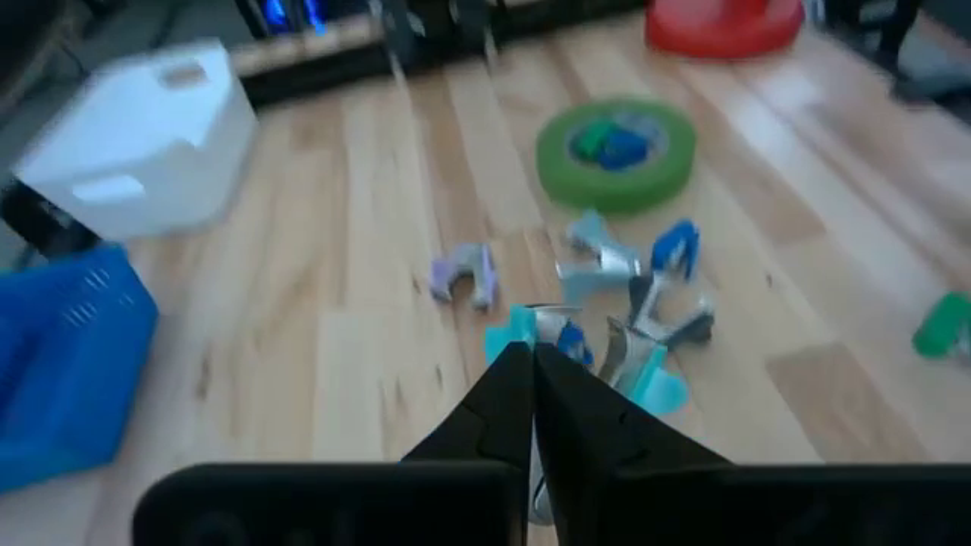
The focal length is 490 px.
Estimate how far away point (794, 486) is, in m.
0.035
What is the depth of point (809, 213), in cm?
33.6
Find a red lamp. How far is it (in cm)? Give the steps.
Location: (709, 29)
Edges: (645, 29), (798, 29)
Apparent span = 798 - 645 = 153 px
Actual span ≈ 14.1 cm
Distance = focal length · actual span / apparent span = 490 · 14.1 / 153 = 45.2 cm
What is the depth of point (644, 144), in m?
0.380
